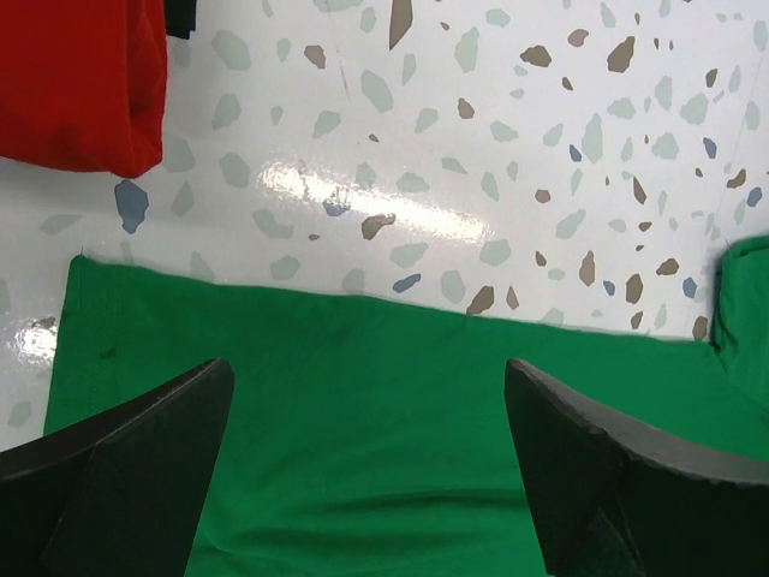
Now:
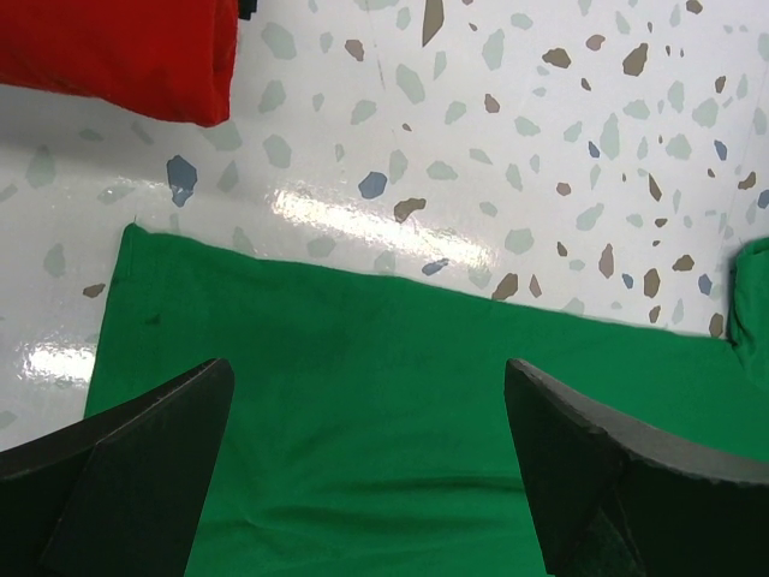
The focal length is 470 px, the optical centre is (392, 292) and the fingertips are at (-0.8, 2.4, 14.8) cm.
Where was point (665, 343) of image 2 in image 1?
[647, 349]
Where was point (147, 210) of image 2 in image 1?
[96, 239]
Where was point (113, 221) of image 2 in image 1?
[59, 253]
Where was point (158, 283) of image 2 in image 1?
[111, 314]
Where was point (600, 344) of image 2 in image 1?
[579, 354]
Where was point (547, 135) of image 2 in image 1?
[525, 139]
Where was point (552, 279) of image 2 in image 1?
[530, 290]
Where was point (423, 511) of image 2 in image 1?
[396, 528]
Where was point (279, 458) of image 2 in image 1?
[247, 483]
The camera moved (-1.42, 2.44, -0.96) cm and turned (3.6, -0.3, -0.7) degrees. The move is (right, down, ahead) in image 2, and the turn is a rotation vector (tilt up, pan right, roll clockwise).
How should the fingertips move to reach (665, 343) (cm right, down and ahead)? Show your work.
Same point in image 1: (647, 349)
Lens distortion: small
Corrected for the turn = (647, 349) rotated by (-3.6, 0.3, 0.7) degrees = (652, 383)
Shift in y = 383 - 343 = 40 px
Pixels from centre = 383 - 292 = 91 px
Depth = (focal length × move down - pixels from centre × move ahead) / shift = (470 × 2.44 - 91 × (-0.96)) / 40 = (1146.8 - (-87.36)) / 40 = 1234.16 / 40 = 30.9 cm
Right of the camera ≈ 18.1 cm
Down from the camera ≈ 3.4 cm
From the fingertips = (right, down, depth) - fingertips = (18.1, 3.4, 30.9) - (-0.8, 2.4, 14.8) = (18.9, 1.0, 16.1) cm
Would closing now pinch that exact spot? no
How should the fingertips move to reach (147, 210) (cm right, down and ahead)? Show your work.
Same point in image 1: (96, 239)
Lens distortion: small
Corrected for the turn = (96, 239) rotated by (-3.6, 0.3, 0.7) degrees = (101, 265)
Shift in y = 265 - 210 = 55 px
Pixels from centre = 265 - 292 = -27 px
Depth = (focal length × move down - pixels from centre × move ahead) / shift = (470 × 2.44 - (-27) × (-0.96)) / 55 = (1146.8 - 25.92) / 55 = 1120.88 / 55 = 20.4 cm
Right of the camera = (x - centre x) × depth / focal length = (147 - 392) × 20.4 / 470 = -10.6 cm
Down from the camera = (y - centre y) × depth / focal length = (210 - 292) × 20.4 / 470 = -3.6 cm
From the fingertips = (right, down, depth) - fingertips = (-10.6, -3.6, 20.4) - (-0.8, 2.4, 14.8) = (-9.8, -6.0, 5.6) cm
Would closing now pinch that exact spot? no
